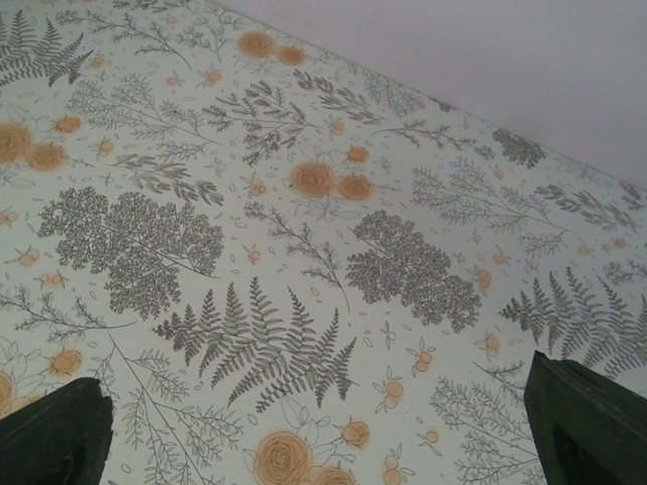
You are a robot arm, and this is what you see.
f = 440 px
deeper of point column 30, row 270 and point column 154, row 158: point column 154, row 158
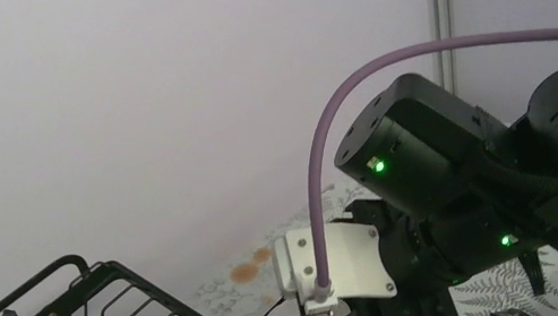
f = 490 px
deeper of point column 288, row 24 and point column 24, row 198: point column 288, row 24
